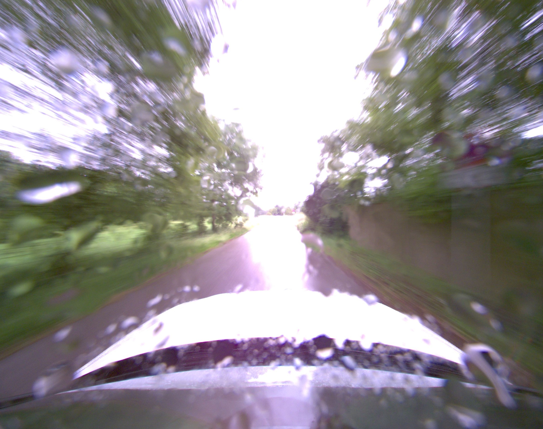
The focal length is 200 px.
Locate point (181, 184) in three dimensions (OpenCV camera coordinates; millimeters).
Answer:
(-3750, -1149, 8164)

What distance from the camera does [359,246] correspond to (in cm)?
876

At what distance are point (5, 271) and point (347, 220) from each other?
1325cm

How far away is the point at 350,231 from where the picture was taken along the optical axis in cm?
1090

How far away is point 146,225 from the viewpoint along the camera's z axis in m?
7.21

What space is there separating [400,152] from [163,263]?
28.0 feet

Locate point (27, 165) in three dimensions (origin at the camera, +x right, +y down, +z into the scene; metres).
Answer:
(-6.69, -1.27, 5.50)

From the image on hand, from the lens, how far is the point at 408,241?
6.00 meters

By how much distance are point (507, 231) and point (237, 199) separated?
60.1ft

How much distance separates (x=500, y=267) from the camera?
11.4 feet

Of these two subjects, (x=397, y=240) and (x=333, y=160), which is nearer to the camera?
(x=397, y=240)

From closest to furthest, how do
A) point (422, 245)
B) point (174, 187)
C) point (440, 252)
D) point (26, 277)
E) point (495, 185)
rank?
point (495, 185) < point (440, 252) < point (422, 245) < point (26, 277) < point (174, 187)

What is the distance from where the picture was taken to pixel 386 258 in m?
6.38

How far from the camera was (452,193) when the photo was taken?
15.6ft

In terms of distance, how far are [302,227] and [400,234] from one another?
1078cm

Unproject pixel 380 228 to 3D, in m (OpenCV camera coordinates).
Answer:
(3.96, 0.57, 7.65)

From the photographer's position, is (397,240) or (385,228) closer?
(397,240)

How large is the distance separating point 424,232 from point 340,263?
2393 mm

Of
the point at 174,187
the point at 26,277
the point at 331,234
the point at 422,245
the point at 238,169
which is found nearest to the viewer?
the point at 422,245

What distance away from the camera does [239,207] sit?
70.1 feet

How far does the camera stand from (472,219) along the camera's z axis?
3.75 m

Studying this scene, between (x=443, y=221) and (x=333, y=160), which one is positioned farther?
(x=333, y=160)

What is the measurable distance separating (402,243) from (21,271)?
12.1 metres
